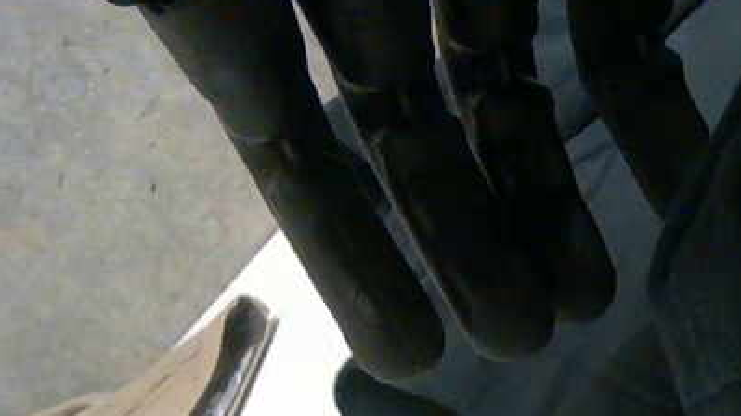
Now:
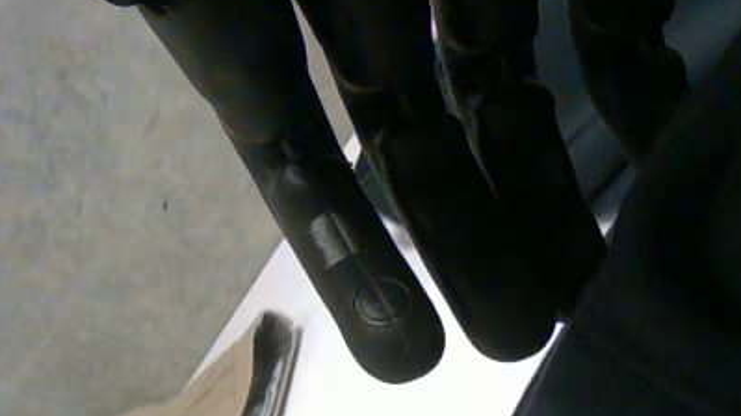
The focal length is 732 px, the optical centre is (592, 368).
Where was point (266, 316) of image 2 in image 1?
[241, 301]
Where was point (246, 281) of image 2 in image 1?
[226, 277]
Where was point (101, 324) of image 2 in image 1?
[65, 302]
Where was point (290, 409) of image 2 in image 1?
[252, 399]
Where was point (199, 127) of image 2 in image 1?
[200, 114]
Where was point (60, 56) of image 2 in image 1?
[67, 24]
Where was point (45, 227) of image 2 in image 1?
[22, 194]
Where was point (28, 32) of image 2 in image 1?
out of view
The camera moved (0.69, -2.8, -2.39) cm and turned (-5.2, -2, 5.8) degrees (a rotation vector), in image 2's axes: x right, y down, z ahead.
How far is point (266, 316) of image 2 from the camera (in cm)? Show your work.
In image 1: (241, 301)
Lens distortion: small
Corrected for the turn = (241, 301) rotated by (5.2, 2, -5.8) degrees = (260, 270)
Parallax in y = 270 − 316 = -46 px
Pixels from centre = 270 − 368 = -98 px
Depth = (focal length × move down − pixels from centre × move ahead) ÷ parallax = (732 × (-2.8) − (-98) × (-2.39)) ÷ (-46) = (-2049.6 − 234.22) ÷ (-46) = -2283.82 ÷ (-46) = 49.6 cm
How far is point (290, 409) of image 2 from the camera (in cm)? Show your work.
In image 1: (252, 399)
Lens distortion: small
Corrected for the turn = (252, 399) rotated by (5.2, 2, -5.8) degrees = (285, 365)
Parallax in y = 365 − 409 = -44 px
Pixels from centre = 365 − 368 = -3 px
Depth = (focal length × move down − pixels from centre × move ahead) ÷ parallax = (732 × (-2.8) − (-3) × (-2.39)) ÷ (-44) = (-2049.6 − 7.17) ÷ (-44) = -2056.77 ÷ (-44) = 46.7 cm
